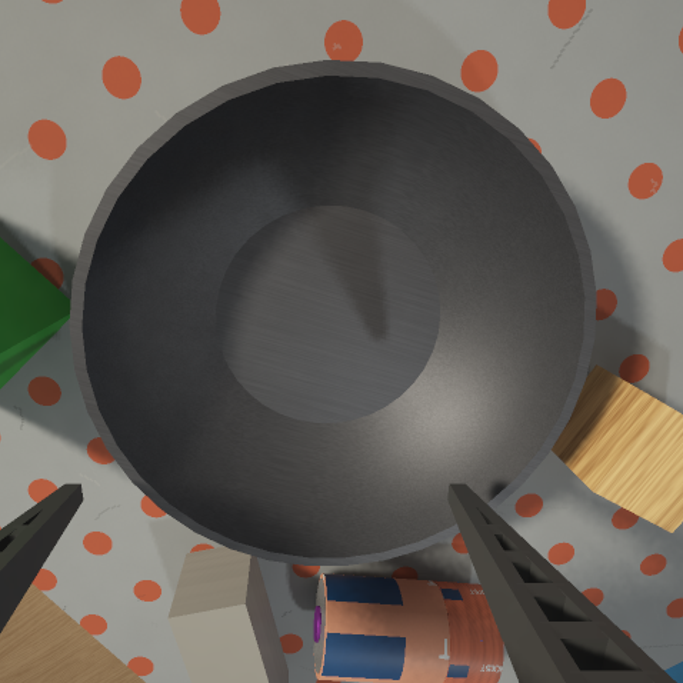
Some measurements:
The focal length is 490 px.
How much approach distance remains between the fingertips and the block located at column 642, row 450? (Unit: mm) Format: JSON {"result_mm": 18}
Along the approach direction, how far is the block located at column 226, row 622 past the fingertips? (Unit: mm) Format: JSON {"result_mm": 18}
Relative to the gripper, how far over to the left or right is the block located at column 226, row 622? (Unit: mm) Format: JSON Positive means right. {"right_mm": -16}
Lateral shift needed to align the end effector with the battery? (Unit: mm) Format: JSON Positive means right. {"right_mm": 43}
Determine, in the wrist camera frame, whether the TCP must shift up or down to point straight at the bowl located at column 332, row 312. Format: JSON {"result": "up"}
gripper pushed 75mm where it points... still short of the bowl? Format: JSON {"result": false}
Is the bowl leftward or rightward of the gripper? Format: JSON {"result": "right"}
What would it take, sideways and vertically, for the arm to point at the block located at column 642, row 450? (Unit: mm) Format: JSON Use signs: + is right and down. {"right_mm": 107, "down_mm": -1}
